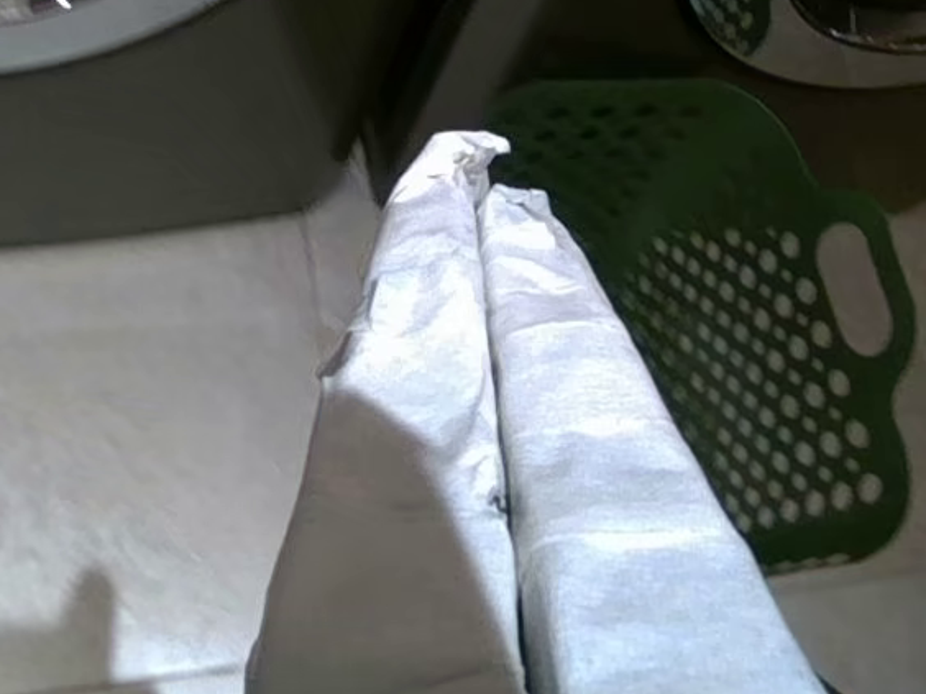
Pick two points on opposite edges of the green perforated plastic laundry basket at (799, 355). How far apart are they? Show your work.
True span ≈ 37.4 cm
Edges: (611, 82), (905, 509)
Span in the image = √((905 - 611)² + (509 - 82)²) = 518 px
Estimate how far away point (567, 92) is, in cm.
82.0
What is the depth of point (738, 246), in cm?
89.5
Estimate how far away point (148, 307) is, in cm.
98.8
